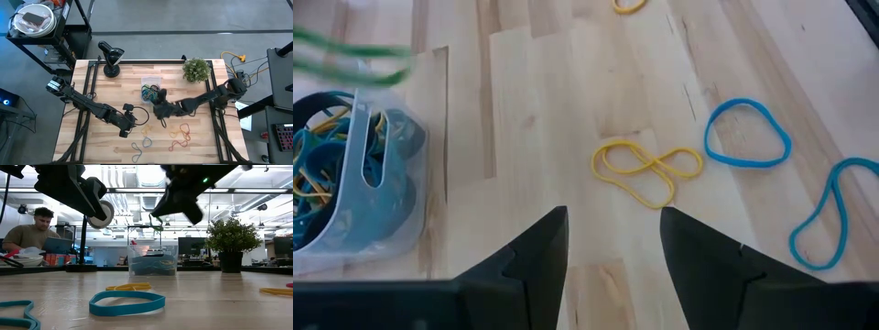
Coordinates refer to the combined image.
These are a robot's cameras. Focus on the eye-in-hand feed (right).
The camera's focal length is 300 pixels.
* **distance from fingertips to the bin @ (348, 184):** 16 centimetres
